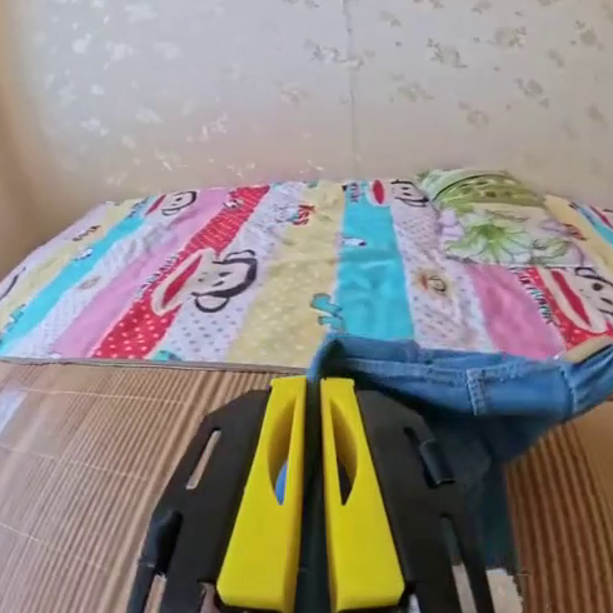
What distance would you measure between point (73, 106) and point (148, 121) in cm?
32.6

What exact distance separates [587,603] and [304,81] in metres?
1.149

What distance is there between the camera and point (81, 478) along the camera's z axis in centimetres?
29.8

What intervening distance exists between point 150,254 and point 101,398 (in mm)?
427

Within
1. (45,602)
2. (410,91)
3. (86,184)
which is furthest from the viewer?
(86,184)

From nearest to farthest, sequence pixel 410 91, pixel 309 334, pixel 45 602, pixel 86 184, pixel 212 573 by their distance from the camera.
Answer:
pixel 212 573, pixel 45 602, pixel 309 334, pixel 410 91, pixel 86 184

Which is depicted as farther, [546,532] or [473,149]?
[473,149]

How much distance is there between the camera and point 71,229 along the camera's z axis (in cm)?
105.4

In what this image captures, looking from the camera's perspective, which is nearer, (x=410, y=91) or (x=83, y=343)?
(x=83, y=343)

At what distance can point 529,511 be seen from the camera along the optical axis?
23.3cm

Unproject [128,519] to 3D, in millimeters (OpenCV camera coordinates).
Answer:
(-168, 187, 258)

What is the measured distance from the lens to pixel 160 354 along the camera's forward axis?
45.2 cm

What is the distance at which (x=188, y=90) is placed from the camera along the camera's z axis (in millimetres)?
955

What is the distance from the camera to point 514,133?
2.741ft

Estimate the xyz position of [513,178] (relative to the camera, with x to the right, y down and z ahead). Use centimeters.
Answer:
(50.4, -34.2, 77.9)

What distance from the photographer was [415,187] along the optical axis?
0.927m

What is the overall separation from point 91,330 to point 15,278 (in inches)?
23.03

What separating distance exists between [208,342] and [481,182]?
2.319ft

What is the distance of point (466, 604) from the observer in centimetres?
4.5

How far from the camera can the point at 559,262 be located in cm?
57.1

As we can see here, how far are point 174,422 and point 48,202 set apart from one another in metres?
1.386

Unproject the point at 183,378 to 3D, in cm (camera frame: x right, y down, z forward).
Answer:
(-15.1, 8.3, 40.8)
